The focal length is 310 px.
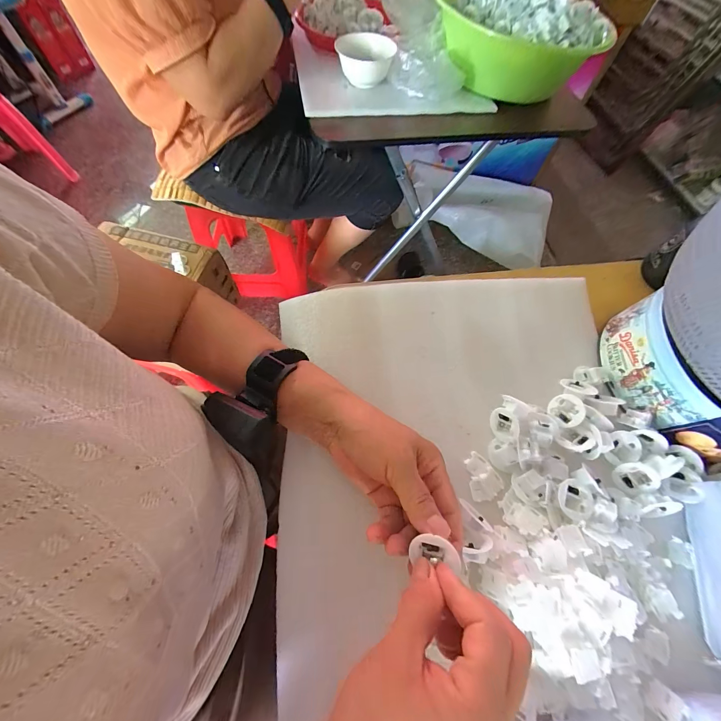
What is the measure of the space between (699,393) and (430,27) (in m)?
0.816

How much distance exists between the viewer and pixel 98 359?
18.1 centimetres

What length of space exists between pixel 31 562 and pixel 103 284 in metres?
0.166

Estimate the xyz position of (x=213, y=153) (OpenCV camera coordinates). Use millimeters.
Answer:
(-315, -445, 658)

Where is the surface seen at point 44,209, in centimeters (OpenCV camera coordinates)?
(-19.3, -9.3, 18.7)

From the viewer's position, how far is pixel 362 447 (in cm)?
23.0

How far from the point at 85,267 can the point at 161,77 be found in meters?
0.545

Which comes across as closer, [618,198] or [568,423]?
[568,423]

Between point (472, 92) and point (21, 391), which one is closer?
point (21, 391)

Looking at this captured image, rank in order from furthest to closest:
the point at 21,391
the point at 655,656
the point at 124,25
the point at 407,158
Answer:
the point at 407,158 → the point at 124,25 → the point at 655,656 → the point at 21,391

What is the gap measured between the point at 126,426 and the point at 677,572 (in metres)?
0.444

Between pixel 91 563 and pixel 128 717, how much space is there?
0.082 meters

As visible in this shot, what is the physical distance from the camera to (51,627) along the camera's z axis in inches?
5.58

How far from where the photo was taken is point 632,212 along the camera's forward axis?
161.6 cm

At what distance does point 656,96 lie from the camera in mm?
1407

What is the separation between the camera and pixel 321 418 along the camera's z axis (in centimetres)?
26.0

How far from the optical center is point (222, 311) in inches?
12.20

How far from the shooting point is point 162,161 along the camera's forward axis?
27.57 inches

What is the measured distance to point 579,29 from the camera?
0.546m

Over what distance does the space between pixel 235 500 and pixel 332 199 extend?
0.745 metres

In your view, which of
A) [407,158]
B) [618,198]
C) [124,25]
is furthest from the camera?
[618,198]

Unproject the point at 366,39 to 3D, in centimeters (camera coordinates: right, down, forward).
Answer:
(1.3, -65.5, 62.5)

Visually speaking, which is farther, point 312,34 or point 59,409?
point 312,34
